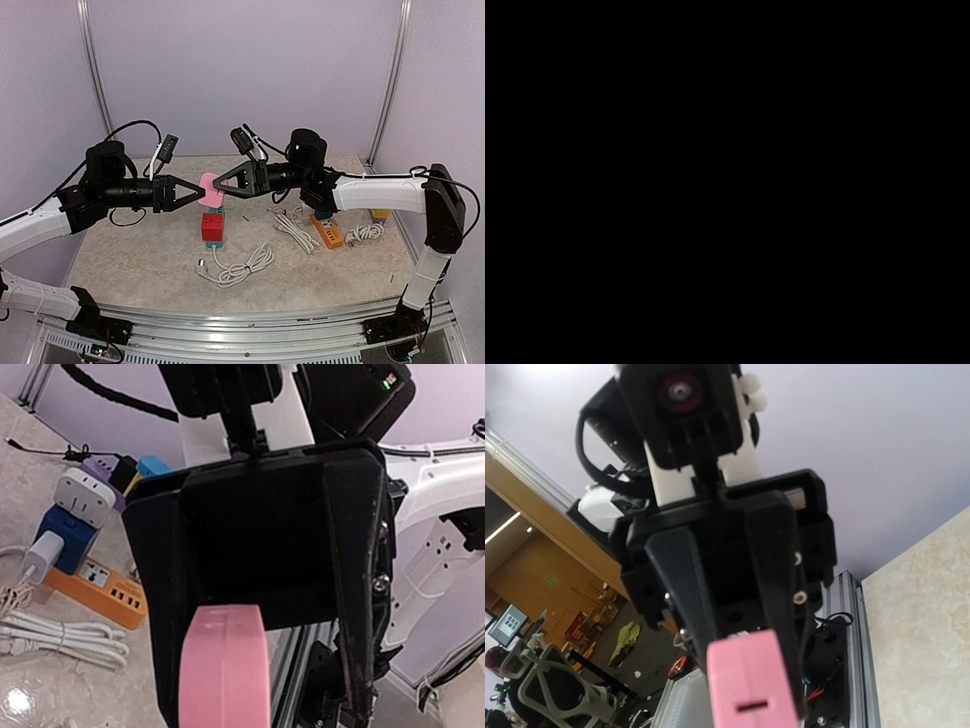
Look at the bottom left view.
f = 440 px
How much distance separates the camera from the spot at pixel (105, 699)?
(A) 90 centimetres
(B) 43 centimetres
(B) 43 centimetres
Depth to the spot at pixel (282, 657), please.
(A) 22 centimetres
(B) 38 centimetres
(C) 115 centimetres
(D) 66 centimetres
(D) 66 centimetres
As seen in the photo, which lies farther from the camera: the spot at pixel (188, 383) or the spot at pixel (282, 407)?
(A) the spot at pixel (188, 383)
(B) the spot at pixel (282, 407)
(B) the spot at pixel (282, 407)
